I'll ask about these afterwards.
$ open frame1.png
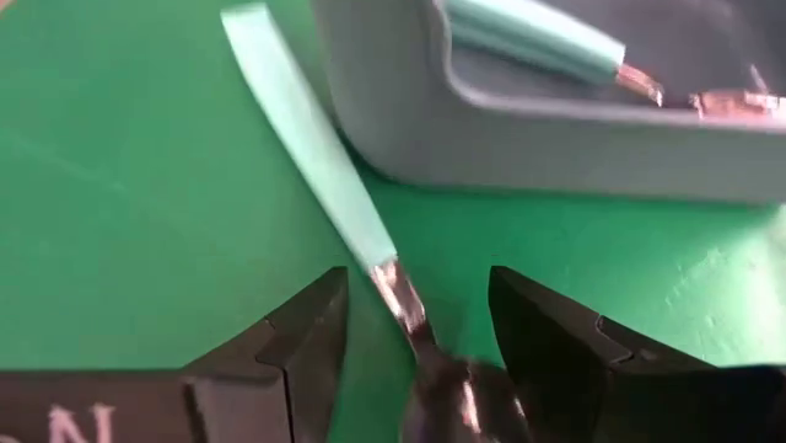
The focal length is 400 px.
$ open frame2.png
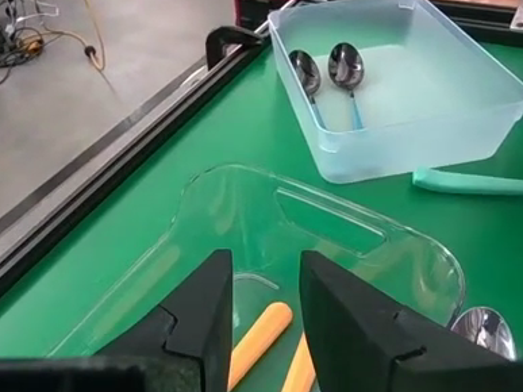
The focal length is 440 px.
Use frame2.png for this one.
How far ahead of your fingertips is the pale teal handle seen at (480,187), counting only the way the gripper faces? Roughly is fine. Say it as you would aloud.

Twenty-six centimetres.

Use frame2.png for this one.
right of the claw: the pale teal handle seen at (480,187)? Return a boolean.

True

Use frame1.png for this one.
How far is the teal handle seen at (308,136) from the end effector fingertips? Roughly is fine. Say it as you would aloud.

Six centimetres.

